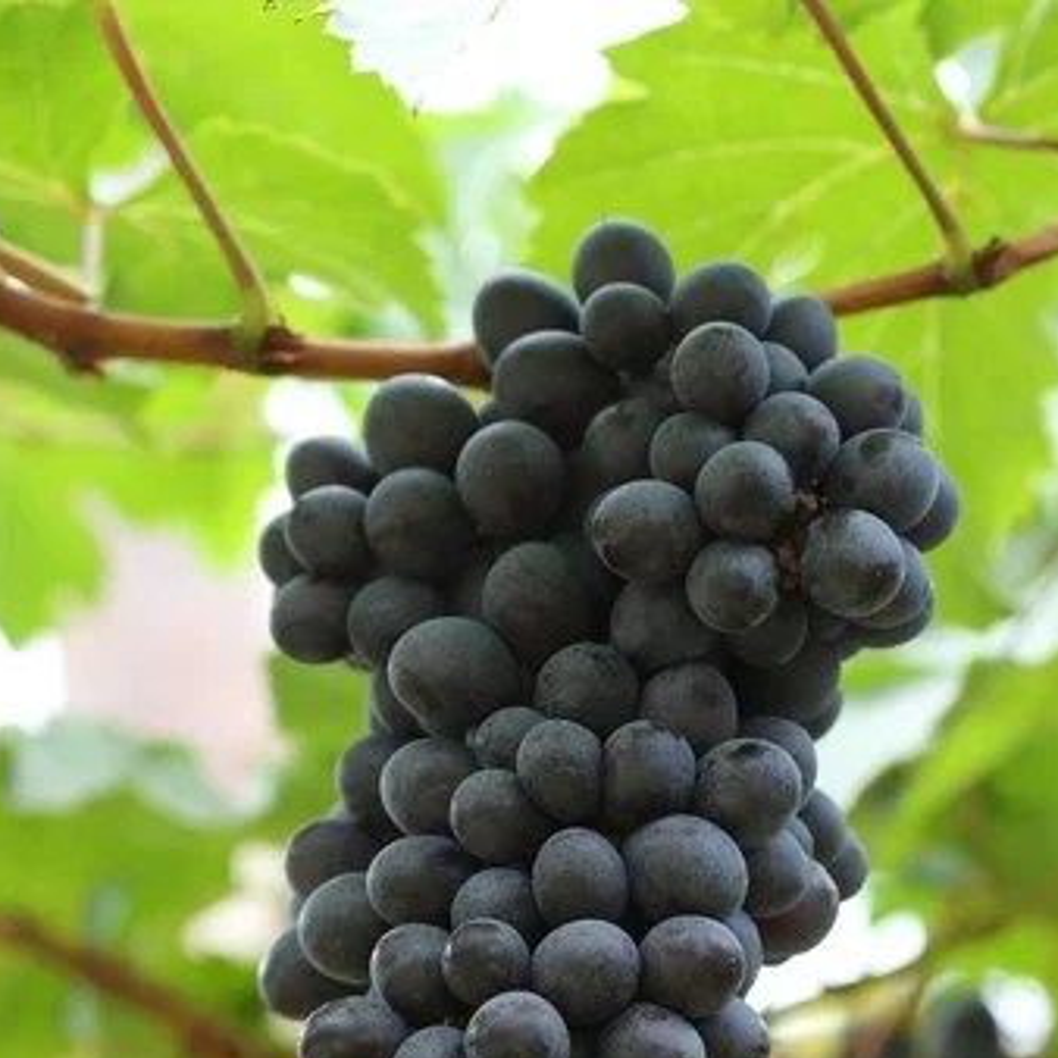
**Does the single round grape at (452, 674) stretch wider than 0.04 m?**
No

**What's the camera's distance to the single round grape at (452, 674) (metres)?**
About 0.537 m

